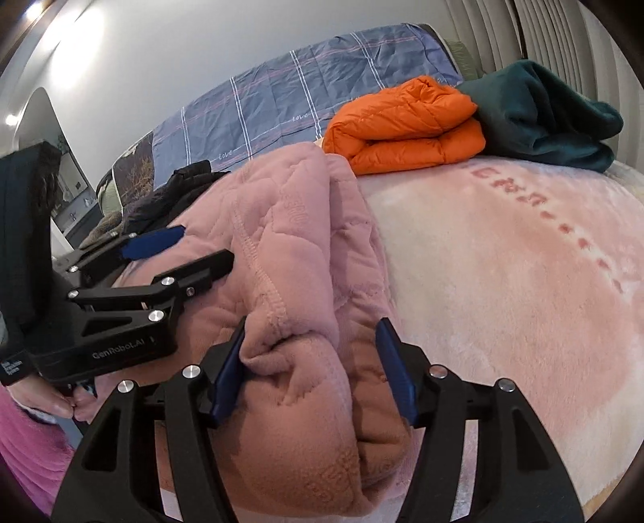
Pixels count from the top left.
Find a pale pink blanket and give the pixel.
(503, 262)
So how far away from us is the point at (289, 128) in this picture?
Around 879 millimeters.
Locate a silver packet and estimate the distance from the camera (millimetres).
This image doesn't seem to have a silver packet in it.
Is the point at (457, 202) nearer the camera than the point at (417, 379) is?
No.
